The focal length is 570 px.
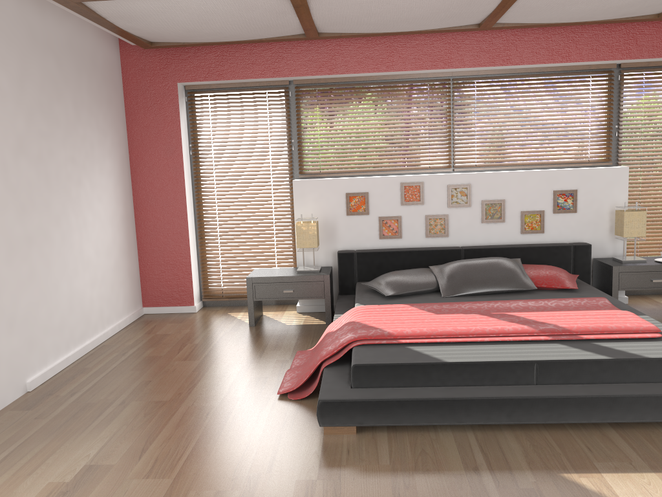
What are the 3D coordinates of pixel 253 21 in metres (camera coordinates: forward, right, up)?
(4.01, -0.54, 1.59)

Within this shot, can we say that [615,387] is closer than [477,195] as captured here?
Yes

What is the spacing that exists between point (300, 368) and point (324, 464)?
109 cm

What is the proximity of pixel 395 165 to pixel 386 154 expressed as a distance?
0.43 feet

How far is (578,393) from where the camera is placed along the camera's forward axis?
8.97ft

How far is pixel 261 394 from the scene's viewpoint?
337 cm

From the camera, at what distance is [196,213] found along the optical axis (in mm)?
5460

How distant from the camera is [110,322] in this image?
4750 mm

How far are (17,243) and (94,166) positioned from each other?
122cm

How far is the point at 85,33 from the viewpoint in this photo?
448cm

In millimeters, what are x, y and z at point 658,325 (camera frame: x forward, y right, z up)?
(3345, 1911, -451)

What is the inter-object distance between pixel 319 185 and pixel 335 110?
76 centimetres

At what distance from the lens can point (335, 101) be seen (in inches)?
206

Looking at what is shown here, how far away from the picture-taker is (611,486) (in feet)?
7.49

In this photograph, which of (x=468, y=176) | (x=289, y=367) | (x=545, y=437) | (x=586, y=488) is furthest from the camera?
(x=468, y=176)

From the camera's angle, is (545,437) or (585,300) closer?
(545,437)

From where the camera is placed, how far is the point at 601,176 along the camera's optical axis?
493 cm

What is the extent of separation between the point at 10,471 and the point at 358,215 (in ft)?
10.8

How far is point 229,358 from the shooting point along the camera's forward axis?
4029 millimetres

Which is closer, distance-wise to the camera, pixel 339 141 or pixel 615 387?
pixel 615 387

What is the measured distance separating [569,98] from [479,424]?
11.5 feet

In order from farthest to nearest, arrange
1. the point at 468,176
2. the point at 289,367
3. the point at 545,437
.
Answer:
the point at 468,176 > the point at 289,367 > the point at 545,437

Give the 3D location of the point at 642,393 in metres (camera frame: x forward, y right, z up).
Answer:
(2.70, 1.47, -0.68)
